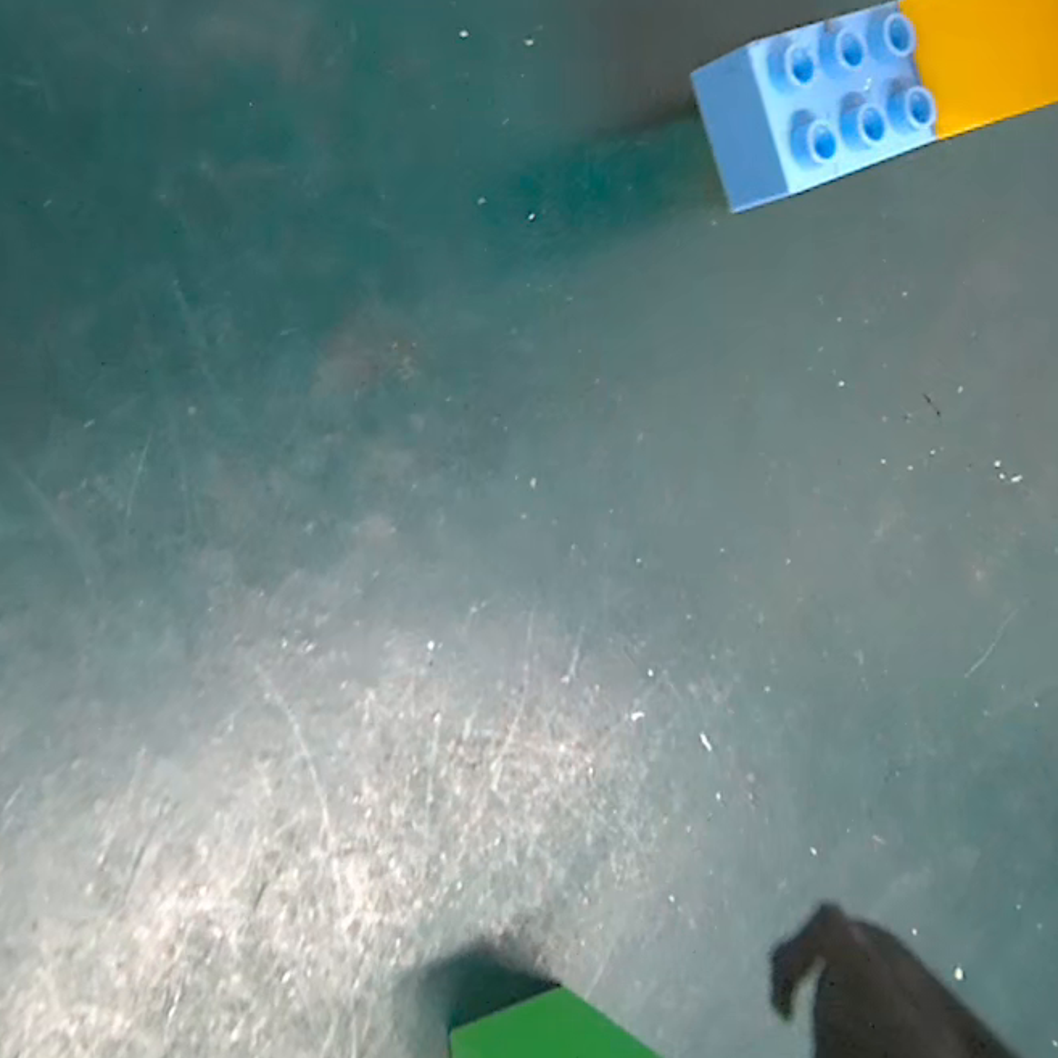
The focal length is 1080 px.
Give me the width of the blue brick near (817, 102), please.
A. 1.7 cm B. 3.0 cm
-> B
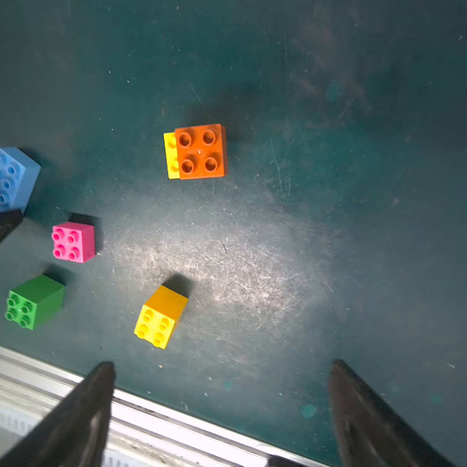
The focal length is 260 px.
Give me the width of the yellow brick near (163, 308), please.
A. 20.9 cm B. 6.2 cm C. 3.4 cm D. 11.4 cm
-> C
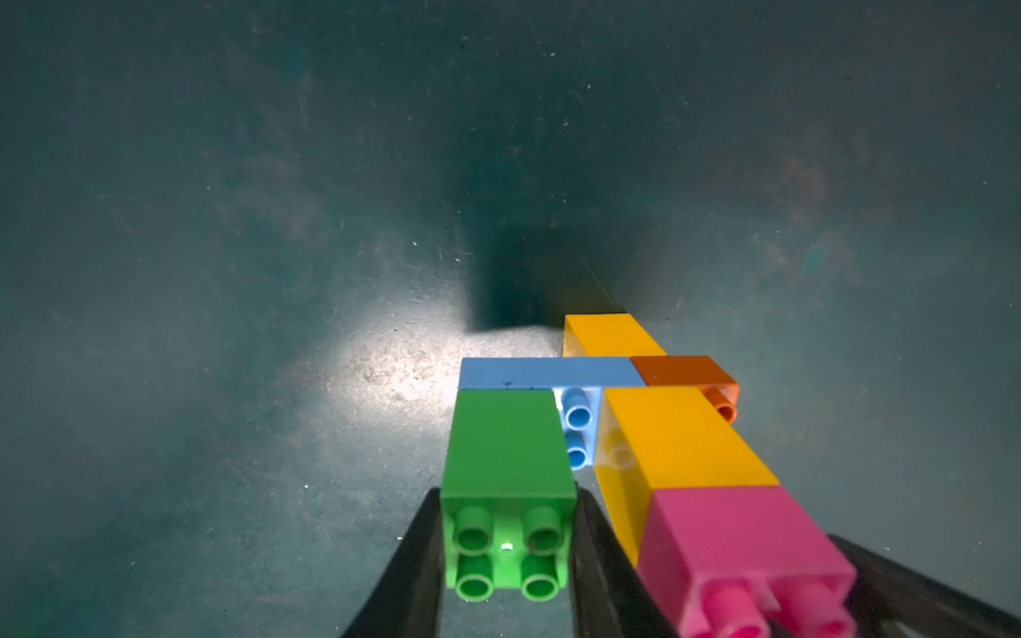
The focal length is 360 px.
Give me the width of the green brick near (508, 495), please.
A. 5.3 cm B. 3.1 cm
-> B
